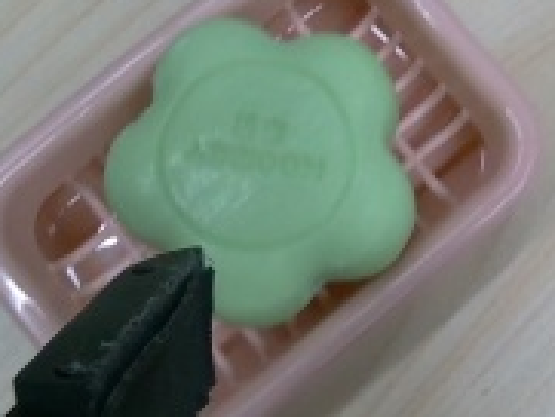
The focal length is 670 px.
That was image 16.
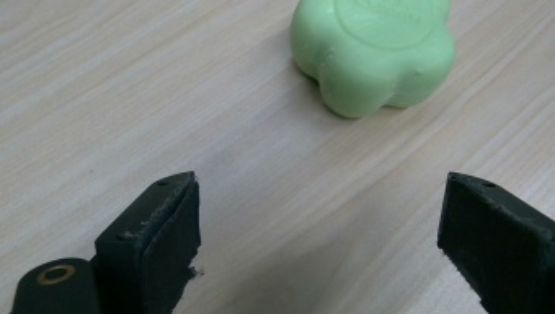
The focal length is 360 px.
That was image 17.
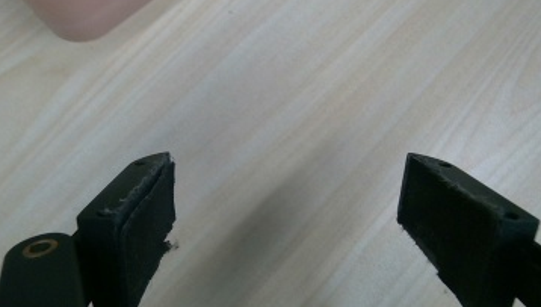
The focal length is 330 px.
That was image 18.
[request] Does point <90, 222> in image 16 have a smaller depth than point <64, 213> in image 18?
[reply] Nope
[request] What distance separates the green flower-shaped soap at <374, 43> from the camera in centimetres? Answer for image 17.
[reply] 12.7 centimetres
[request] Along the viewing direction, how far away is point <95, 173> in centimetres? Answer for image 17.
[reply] 14.4 centimetres
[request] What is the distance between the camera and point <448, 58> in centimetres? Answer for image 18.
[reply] 16.6 centimetres
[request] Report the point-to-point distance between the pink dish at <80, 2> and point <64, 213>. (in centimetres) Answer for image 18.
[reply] 9.3 centimetres
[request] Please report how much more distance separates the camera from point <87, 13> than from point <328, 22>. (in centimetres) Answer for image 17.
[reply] 4.2 centimetres
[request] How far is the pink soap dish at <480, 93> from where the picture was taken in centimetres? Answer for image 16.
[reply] 15.6 centimetres
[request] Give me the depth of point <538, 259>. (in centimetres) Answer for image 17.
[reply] 6.3 centimetres
